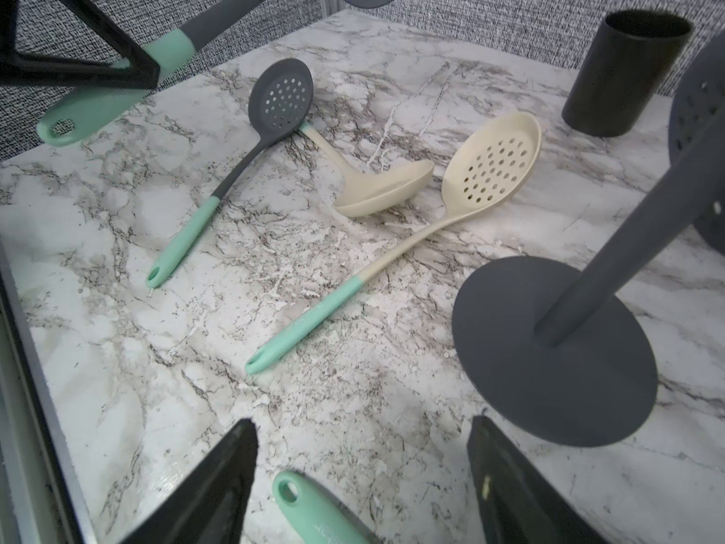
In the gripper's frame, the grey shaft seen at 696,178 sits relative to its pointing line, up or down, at 6.3 cm up.
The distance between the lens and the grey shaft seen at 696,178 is 11.5 cm.
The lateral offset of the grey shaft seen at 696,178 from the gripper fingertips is 12.6 cm to the right.
